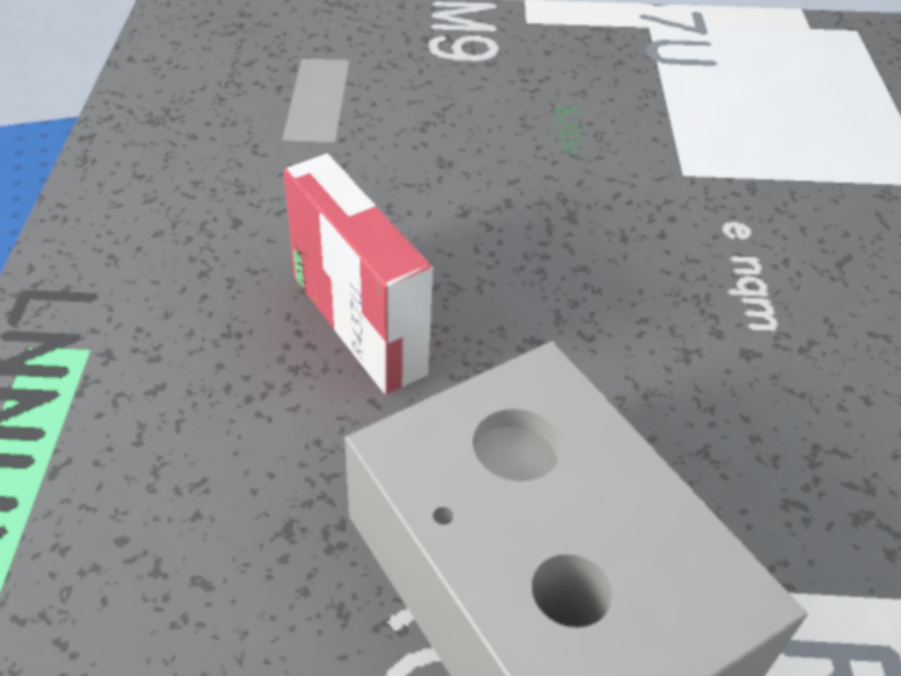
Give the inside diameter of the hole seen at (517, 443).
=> 0.022 meters
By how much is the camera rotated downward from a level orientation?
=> 48 deg
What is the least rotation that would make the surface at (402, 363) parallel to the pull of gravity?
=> 0 deg
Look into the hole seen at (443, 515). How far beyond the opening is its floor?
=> 0.005 meters
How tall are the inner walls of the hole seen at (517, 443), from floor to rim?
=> 0.007 meters
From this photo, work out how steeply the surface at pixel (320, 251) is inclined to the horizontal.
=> 90 deg
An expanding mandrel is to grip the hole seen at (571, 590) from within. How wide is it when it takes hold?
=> 0.017 meters
